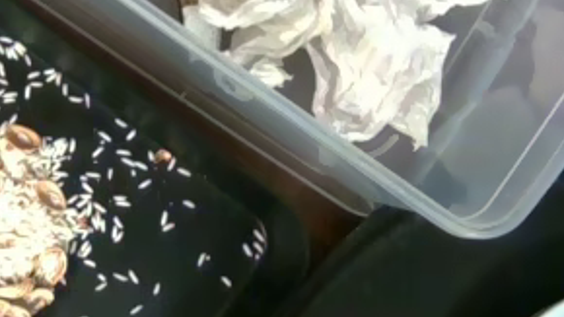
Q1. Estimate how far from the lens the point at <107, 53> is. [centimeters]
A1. 29 cm.

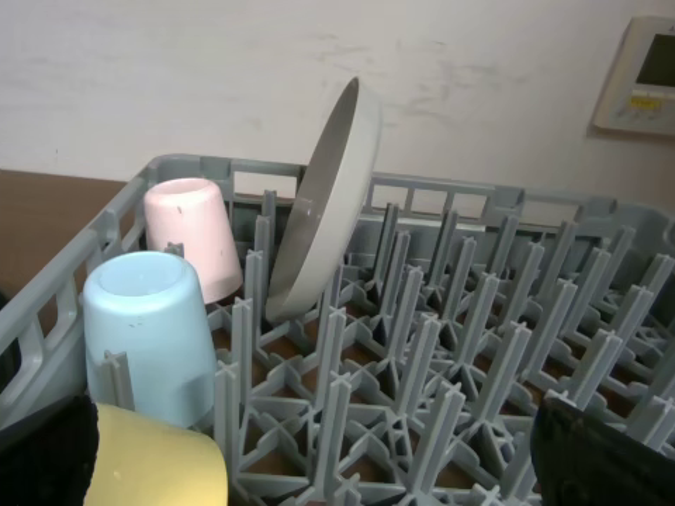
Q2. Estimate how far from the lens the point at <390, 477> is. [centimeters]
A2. 26 cm.

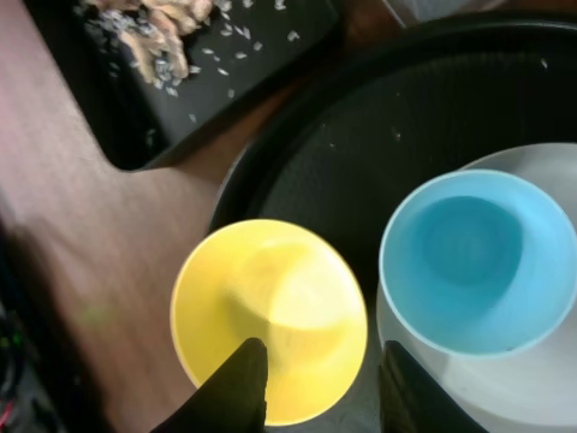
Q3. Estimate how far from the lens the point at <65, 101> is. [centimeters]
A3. 34 cm.

